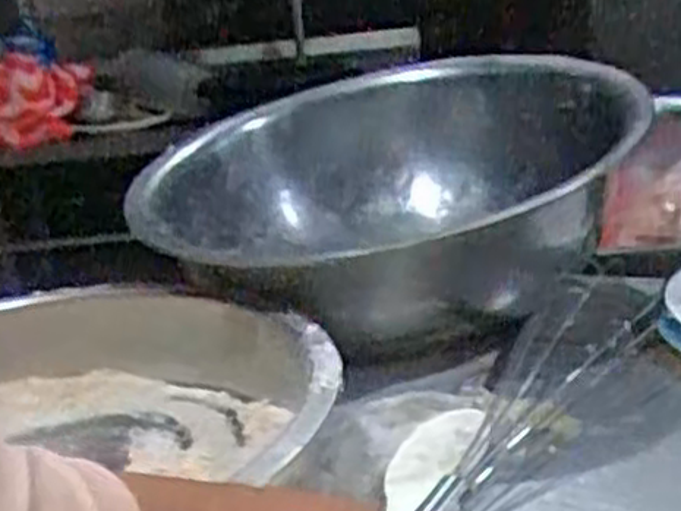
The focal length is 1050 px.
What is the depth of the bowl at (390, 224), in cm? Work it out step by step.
Endpoints: (127, 225), (655, 112)
True span ≈ 43.9 cm
Span in pixels = √((655 - 127)² + (225 - 112)²) = 540 px
Distance from the camera = focal length × true span / span in pixels = 1050 × 43.9 / 540 = 85.4 cm
